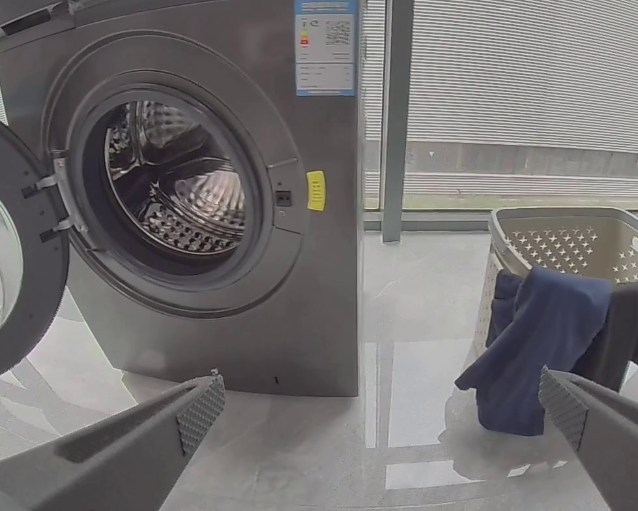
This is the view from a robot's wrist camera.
Prompt: Looking at this photo, what's the depth of the spot at (x=609, y=103)? Reply in plain English.
Response: Looks like 92.9 cm.

Prompt: Can you tell if the spot at (x=507, y=284) is more than 77 cm away from the camera? Reply YES or NO.
Response: NO

Prompt: How far into the scene is the spot at (x=433, y=106), counting from the camera? Reply in plain English.
Response: Its depth is about 105.7 cm.

